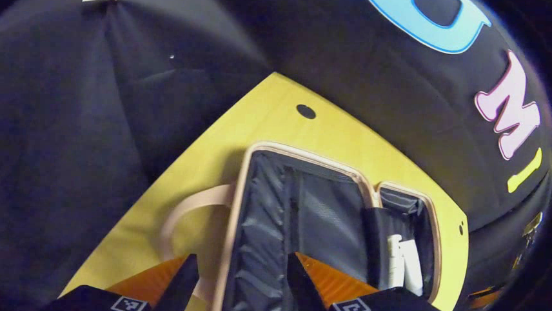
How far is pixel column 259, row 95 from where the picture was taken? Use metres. 0.47m.
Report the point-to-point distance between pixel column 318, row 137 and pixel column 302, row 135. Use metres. 0.04m.
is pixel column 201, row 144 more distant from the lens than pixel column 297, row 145 No.
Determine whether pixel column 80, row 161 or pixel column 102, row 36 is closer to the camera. Pixel column 102, row 36.
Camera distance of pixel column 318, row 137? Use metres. 0.46m.
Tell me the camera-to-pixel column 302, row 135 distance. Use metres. 0.44m.
